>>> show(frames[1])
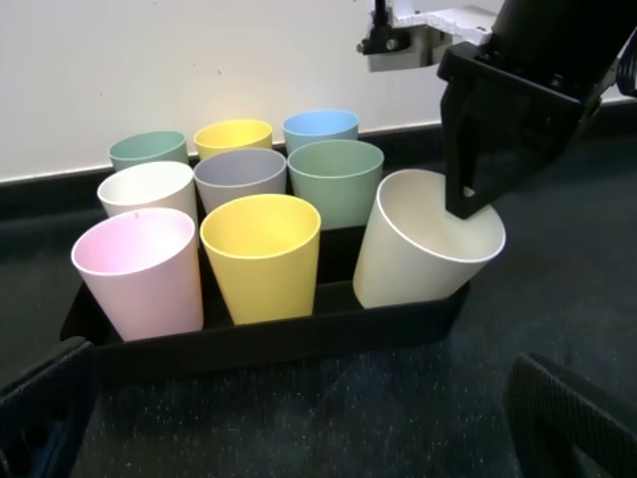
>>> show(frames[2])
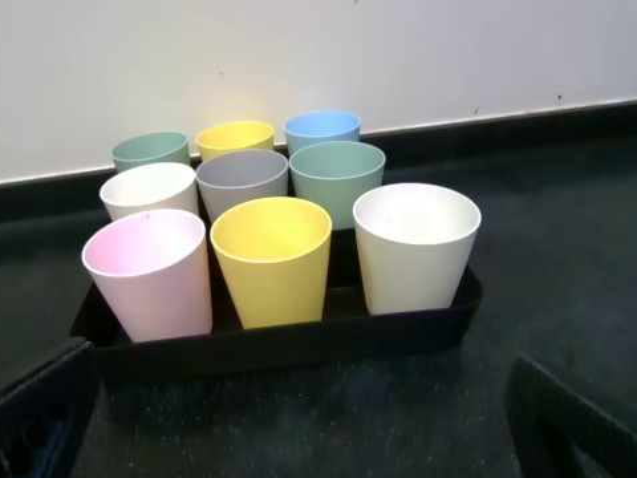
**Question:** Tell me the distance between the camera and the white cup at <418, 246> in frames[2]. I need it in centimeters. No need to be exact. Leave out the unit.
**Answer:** 24

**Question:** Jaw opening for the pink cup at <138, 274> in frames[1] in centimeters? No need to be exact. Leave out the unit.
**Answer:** 6

